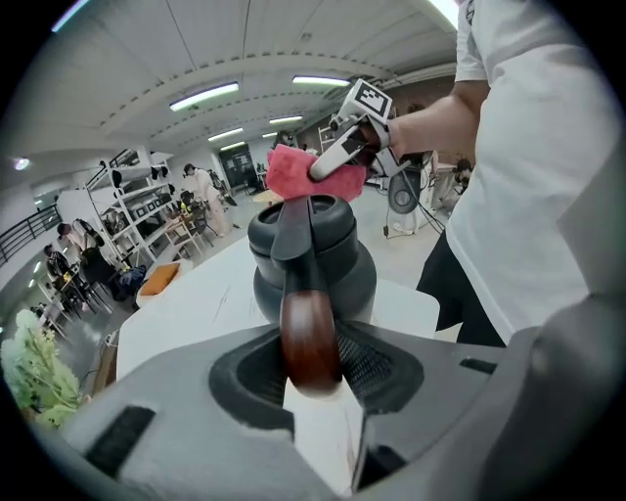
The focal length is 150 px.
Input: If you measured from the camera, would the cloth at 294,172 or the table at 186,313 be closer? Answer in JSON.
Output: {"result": "cloth"}
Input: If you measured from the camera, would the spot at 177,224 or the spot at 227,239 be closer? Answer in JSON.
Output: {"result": "spot at 177,224"}
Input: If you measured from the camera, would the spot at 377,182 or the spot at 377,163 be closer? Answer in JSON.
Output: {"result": "spot at 377,163"}
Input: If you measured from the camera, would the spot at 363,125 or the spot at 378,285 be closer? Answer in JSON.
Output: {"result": "spot at 363,125"}
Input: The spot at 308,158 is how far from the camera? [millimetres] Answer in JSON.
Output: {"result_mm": 188}
